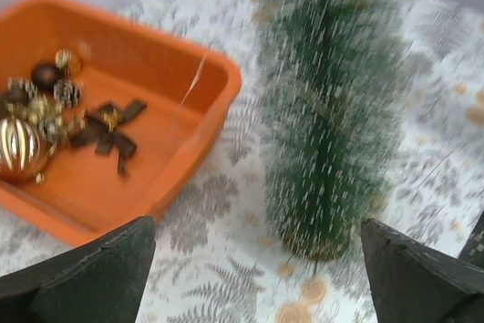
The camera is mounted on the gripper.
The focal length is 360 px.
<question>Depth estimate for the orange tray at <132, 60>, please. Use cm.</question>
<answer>52 cm.</answer>
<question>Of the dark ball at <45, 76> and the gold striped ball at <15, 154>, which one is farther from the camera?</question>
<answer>The dark ball.</answer>
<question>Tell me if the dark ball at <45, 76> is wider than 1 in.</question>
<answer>Yes.</answer>
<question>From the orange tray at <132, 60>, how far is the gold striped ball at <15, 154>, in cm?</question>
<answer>20 cm.</answer>
